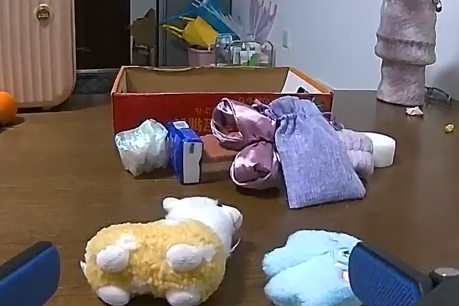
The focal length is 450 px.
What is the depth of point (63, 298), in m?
0.31
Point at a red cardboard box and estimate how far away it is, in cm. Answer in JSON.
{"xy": [189, 100], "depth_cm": 62.6}
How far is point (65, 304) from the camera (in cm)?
30.3
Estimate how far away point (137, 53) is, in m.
4.83
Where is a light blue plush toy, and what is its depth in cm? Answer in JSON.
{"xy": [307, 272], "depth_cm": 29.8}
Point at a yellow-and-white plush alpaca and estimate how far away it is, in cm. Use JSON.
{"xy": [176, 259], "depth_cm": 28.5}
